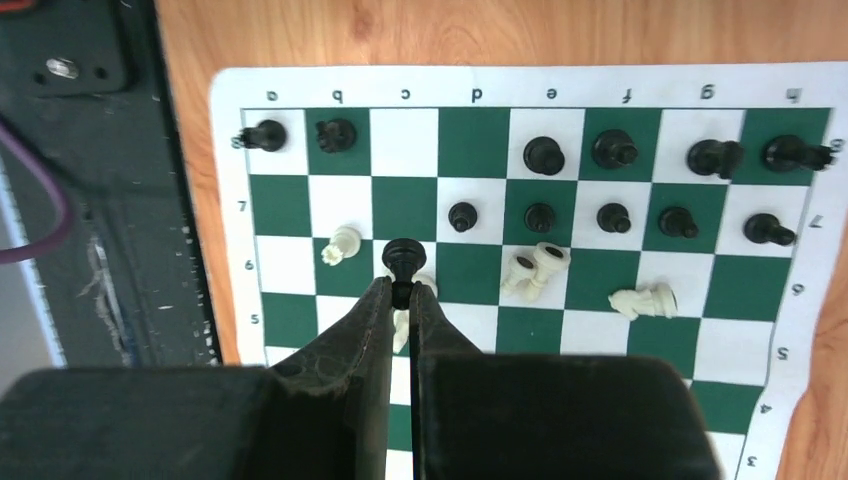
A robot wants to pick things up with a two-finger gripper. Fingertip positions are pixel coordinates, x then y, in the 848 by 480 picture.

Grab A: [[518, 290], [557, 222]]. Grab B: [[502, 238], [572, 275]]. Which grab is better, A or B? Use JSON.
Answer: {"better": "B", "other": "slips"}

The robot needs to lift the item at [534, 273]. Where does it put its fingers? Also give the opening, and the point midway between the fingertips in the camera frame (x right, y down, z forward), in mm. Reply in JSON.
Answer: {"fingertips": [[491, 247], [564, 290]], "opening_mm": 47, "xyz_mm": [60, 17, 237]}

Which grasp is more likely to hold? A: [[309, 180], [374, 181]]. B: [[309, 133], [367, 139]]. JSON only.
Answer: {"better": "B", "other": "misses"}

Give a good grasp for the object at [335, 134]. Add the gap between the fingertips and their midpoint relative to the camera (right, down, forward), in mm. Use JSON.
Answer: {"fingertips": [[306, 135], [372, 135]], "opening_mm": 37, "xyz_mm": [-44, -55, 233]}

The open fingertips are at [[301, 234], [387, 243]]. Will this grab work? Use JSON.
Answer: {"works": true}

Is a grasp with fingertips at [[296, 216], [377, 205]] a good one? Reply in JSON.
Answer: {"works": false, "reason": "misses"}

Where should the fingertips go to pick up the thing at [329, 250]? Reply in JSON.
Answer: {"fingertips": [[322, 219], [366, 267]]}

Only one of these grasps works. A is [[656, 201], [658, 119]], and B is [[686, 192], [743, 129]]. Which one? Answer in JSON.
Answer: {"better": "B", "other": "misses"}

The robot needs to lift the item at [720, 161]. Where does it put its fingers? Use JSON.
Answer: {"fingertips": [[670, 186], [748, 125]]}

